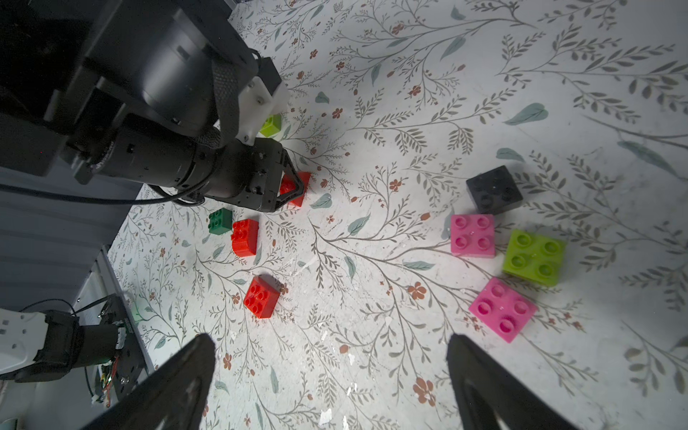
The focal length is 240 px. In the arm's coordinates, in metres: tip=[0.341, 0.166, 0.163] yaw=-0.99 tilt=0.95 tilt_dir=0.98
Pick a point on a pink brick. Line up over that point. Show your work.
Pink brick: at (473, 235)
Spot straight below the gripper: (414, 330)
Error right in the image ≈ 0.061 m
Error up in the image ≈ 0.070 m
Image right, in the arm's axes = (cos(yaw), sin(yaw)) = (cos(-0.99), sin(-0.99)) = (0.549, -0.836)
Image up, in the arm's axes = (-sin(yaw), cos(yaw)) = (0.836, 0.549)
Move = error right × image right + error up × image up = 0.061 × (0.549, -0.836) + 0.070 × (0.836, 0.549) = (0.092, -0.013) m
Goal = tip + move = (0.341, 0.166) + (0.092, -0.013) = (0.433, 0.153) m
Distance to move = √(0.092² + (-0.013)²) = 0.093 m
Lined up to begin with (within 0.02 m)? 0.093 ≥ 0.02, so no
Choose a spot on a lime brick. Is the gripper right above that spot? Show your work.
Lime brick: at (534, 257)
Spot straight below the gripper: (414, 330)
Error right in the image ≈ 0.097 m
Error up in the image ≈ 0.050 m
Image right, in the arm's axes = (cos(yaw), sin(yaw)) = (cos(-0.99), sin(-0.99)) = (0.549, -0.836)
Image up, in the arm's axes = (-sin(yaw), cos(yaw)) = (0.836, 0.549)
Move = error right × image right + error up × image up = 0.097 × (0.549, -0.836) + 0.050 × (0.836, 0.549) = (0.095, -0.054) m
Goal = tip + move = (0.341, 0.166) + (0.095, -0.054) = (0.436, 0.112) m
Distance to move = √(0.095² + (-0.054)²) = 0.109 m
Lined up (within 0.02 m)? 0.109 ≥ 0.02, so no
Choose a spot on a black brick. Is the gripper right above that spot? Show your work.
Black brick: at (493, 190)
Spot straight below the gripper: (414, 330)
Error right in the image ≈ 0.082 m
Error up in the image ≈ 0.103 m
Image right, in the arm's axes = (cos(yaw), sin(yaw)) = (cos(-0.99), sin(-0.99)) = (0.549, -0.836)
Image up, in the arm's axes = (-sin(yaw), cos(yaw)) = (0.836, 0.549)
Move = error right × image right + error up × image up = 0.082 × (0.549, -0.836) + 0.103 × (0.836, 0.549) = (0.131, -0.012) m
Goal = tip + move = (0.341, 0.166) + (0.131, -0.012) = (0.472, 0.154) m
Distance to move = √(0.131² + (-0.012)²) = 0.132 m
Lined up (within 0.02 m)? 0.132 ≥ 0.02, so no
